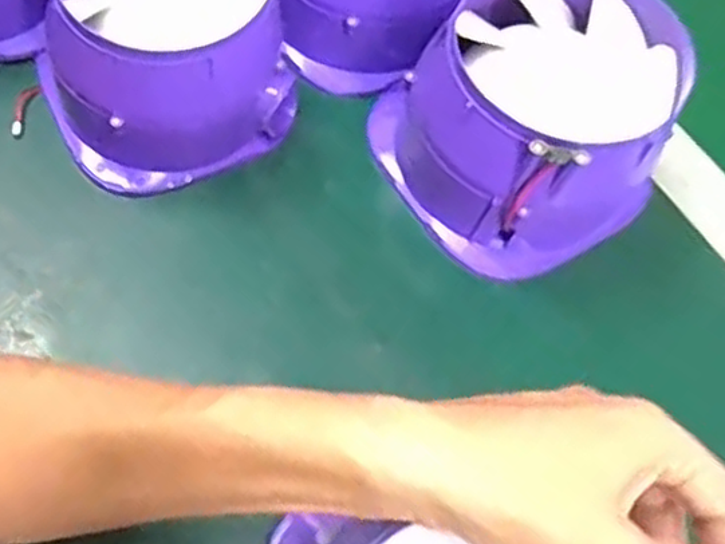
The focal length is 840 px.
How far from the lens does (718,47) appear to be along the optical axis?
2.916 feet

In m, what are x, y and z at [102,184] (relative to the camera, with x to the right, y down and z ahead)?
(-0.144, -0.049, 0.449)

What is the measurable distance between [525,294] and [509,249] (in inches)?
1.04

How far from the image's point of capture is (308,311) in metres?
0.449

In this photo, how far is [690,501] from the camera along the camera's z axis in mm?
311

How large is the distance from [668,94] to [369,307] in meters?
0.176

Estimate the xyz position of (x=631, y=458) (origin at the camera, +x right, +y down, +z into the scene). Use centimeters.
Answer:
(8.1, 5.8, 28.7)

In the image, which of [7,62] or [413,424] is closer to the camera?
[413,424]

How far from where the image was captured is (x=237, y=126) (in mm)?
456

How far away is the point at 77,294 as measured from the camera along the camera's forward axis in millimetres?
428

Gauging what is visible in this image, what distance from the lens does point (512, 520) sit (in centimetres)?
27.1

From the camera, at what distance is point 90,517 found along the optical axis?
0.984ft

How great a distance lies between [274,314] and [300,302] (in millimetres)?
16

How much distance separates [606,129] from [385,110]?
0.127m

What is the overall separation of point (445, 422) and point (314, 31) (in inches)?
10.36

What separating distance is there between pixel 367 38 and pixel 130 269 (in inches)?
7.41

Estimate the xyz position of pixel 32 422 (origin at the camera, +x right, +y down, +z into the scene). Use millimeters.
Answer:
(-116, 53, 282)

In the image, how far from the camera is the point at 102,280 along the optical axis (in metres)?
0.436

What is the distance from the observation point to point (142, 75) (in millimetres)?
391
